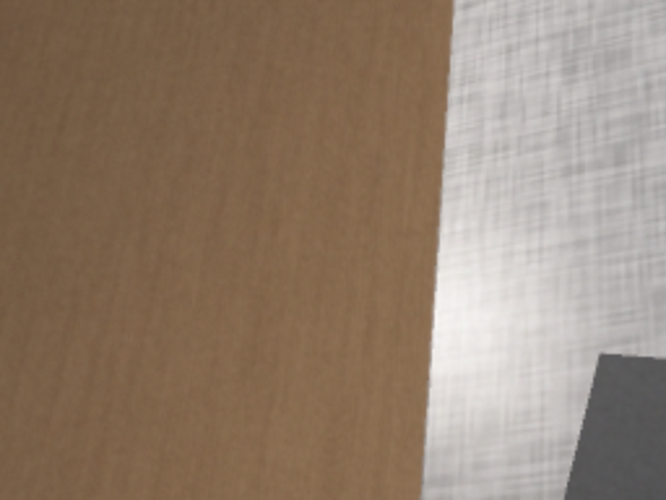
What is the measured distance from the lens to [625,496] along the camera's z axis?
17.91 inches

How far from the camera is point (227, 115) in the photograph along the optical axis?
2.098 metres

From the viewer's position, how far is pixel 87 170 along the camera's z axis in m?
2.211

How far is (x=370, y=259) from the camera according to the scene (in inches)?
69.39

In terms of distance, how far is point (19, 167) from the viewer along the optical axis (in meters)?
2.315

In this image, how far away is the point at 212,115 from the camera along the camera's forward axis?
211.8 centimetres

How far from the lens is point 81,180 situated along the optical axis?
7.225ft

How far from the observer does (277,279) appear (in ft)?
6.024
